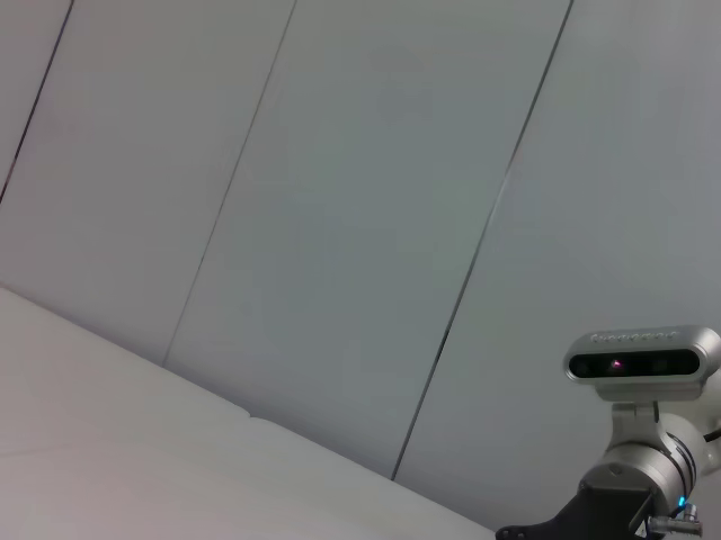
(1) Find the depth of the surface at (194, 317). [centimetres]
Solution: 103.8
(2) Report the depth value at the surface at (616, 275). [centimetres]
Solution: 84.8
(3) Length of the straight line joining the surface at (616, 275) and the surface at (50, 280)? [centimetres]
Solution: 86.3
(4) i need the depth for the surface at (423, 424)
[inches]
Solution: 35.9
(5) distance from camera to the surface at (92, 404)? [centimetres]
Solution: 74.9
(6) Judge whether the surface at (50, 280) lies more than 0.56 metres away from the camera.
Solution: Yes.
